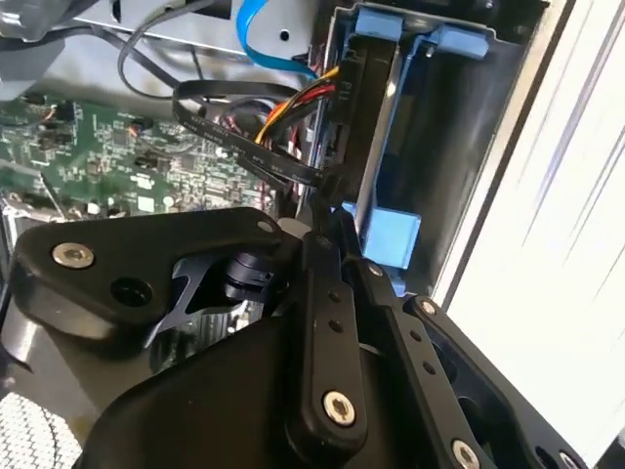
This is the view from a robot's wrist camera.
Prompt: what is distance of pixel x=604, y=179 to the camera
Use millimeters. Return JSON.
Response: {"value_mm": 311}

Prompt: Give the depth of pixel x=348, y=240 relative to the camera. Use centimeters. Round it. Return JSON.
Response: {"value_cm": 13}

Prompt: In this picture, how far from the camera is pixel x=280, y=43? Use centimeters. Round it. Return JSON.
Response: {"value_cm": 20}

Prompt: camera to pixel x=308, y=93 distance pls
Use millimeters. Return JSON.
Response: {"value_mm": 154}

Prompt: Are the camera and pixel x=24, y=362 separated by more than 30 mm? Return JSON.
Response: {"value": true}

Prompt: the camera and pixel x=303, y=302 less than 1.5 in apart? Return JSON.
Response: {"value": false}

